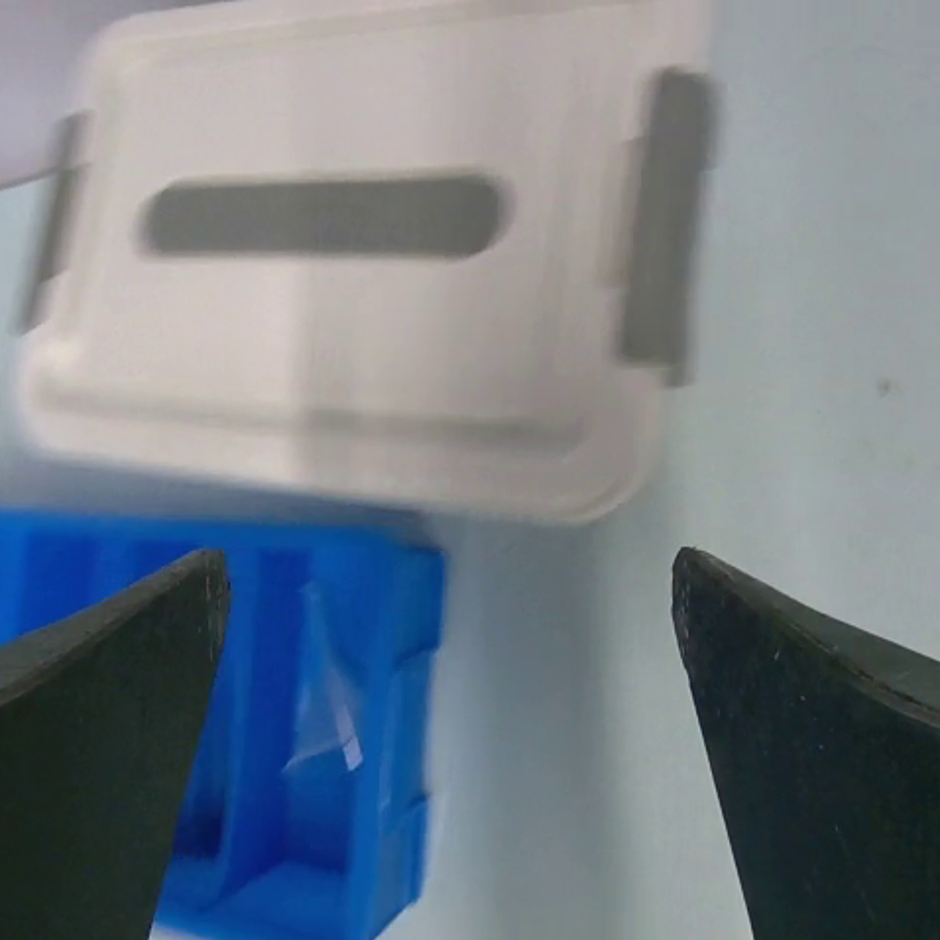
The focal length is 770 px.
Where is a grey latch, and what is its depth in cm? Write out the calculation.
Location: (683, 97)
Edges: (652, 362), (683, 71)
Size in the image = √((683 − 652)² + (362 − 71)²) = 293 px
True size ≈ 10.0 cm
Distance from the camera = focal length × true size ÷ size in the image = 770 × 10.0 ÷ 293 = 26.3 cm
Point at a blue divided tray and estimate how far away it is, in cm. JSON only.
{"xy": [301, 824], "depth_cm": 42.6}
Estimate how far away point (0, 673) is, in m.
0.086
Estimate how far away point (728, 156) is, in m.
0.401
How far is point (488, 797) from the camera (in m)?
0.397
